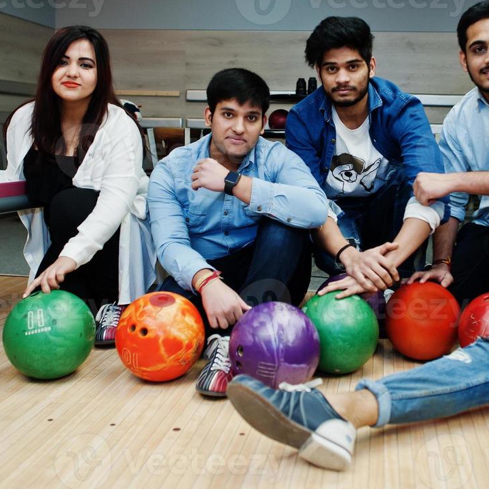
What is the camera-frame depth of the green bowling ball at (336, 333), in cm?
181.7
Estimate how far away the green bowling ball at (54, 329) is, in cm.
175.4
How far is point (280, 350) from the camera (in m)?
1.644
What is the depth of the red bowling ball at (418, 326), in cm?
195.4
